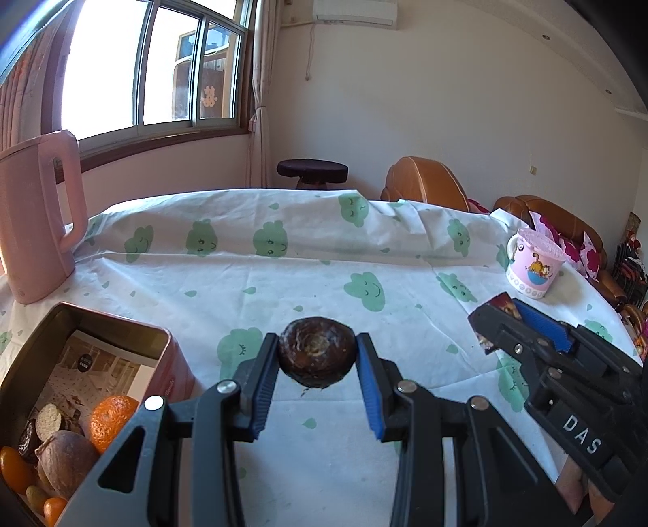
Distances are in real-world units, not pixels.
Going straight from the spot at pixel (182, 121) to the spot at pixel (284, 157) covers 121 cm.
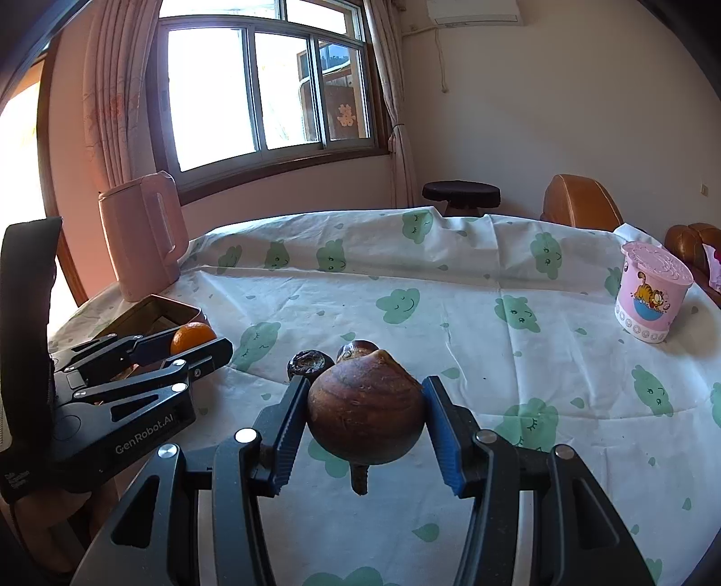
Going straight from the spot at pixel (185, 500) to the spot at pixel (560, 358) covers 26 cm.
